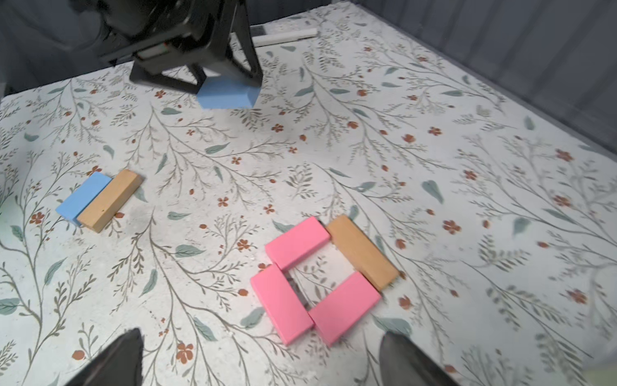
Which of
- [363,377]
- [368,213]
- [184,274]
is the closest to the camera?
[363,377]

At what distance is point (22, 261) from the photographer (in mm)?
247

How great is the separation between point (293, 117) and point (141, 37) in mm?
263

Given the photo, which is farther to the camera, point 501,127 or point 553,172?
point 501,127

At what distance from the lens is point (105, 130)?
1.197 ft

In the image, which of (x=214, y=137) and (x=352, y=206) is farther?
(x=214, y=137)

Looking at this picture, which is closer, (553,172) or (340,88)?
(553,172)

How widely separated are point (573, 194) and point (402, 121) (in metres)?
0.198

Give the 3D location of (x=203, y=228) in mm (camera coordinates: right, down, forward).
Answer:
(-117, 37, 291)

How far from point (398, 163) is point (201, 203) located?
9.79 inches

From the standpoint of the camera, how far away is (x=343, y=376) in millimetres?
231

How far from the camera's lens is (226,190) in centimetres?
32.4

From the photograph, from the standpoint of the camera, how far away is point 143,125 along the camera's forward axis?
37.7 centimetres

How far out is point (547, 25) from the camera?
17.88 inches

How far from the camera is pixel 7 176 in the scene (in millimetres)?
303

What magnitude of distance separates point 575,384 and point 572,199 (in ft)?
0.625

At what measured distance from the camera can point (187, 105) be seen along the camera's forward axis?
408 millimetres

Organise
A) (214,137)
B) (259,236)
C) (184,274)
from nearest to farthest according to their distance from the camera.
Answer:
(184,274)
(259,236)
(214,137)

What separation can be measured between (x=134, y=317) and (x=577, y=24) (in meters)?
0.632

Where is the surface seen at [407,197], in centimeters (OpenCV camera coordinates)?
(10.9, 0.5, 34.2)

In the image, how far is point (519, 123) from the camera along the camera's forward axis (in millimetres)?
435

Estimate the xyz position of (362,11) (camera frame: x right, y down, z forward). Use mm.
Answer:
(111, -368, 627)

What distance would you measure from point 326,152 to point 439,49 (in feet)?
1.244
